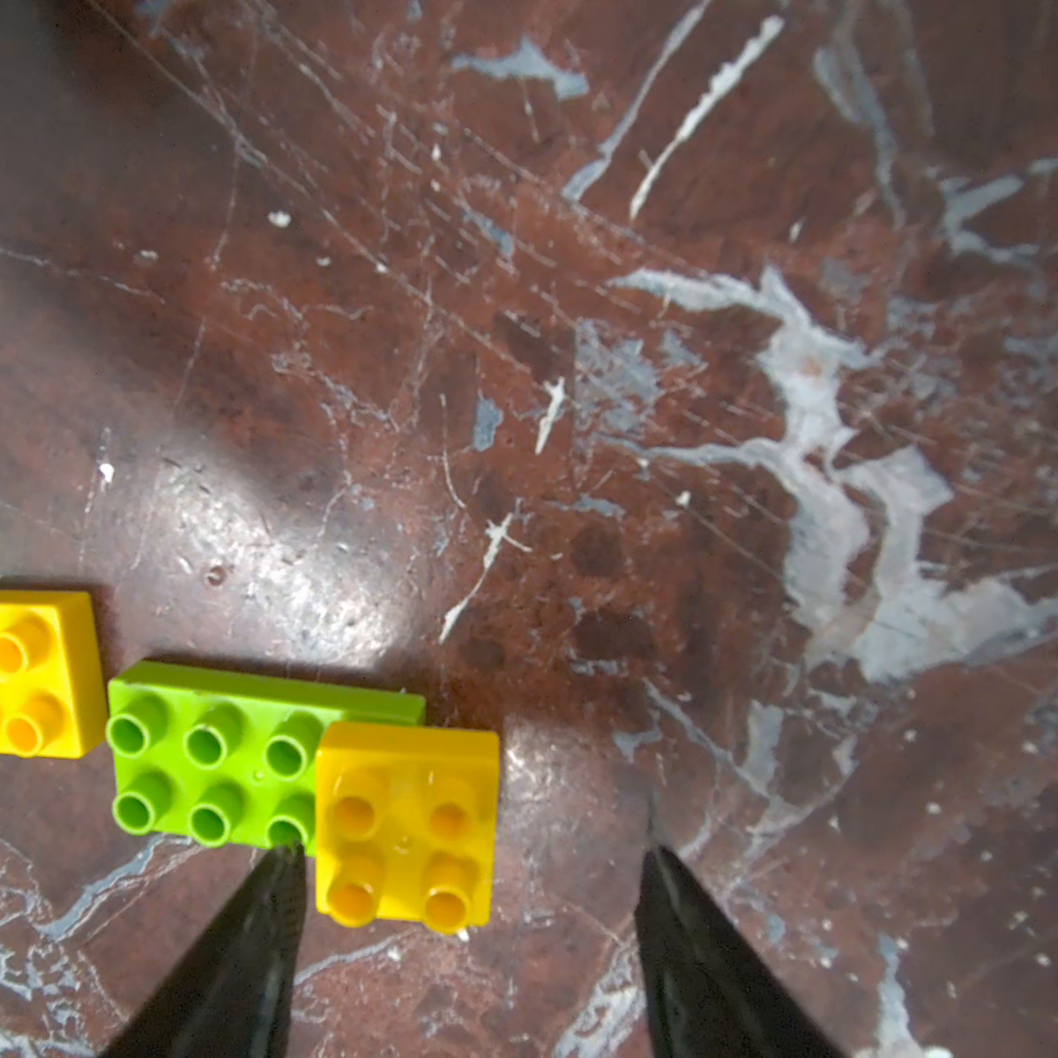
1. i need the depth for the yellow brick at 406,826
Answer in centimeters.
10 cm
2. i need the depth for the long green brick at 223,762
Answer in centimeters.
12 cm
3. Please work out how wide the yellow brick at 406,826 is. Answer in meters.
0.03 m
